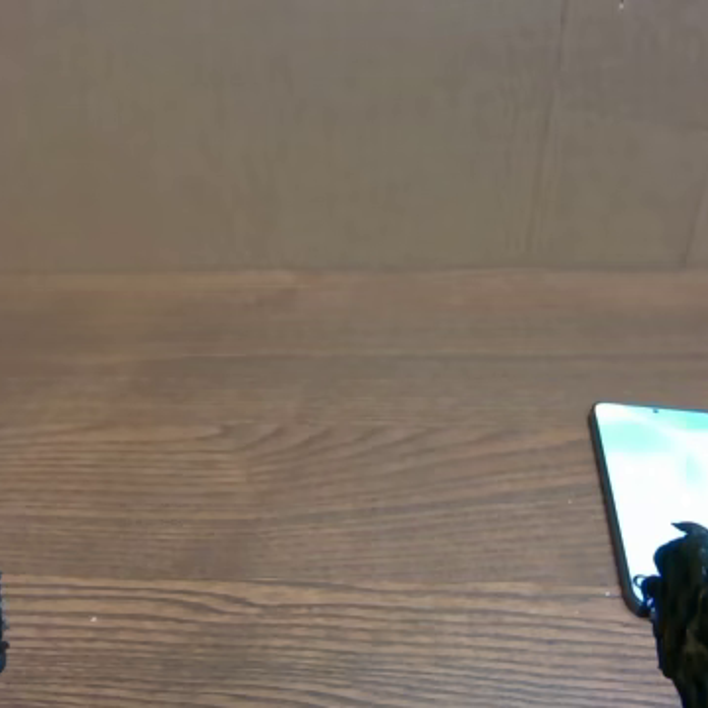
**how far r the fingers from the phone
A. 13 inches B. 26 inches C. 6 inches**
A.

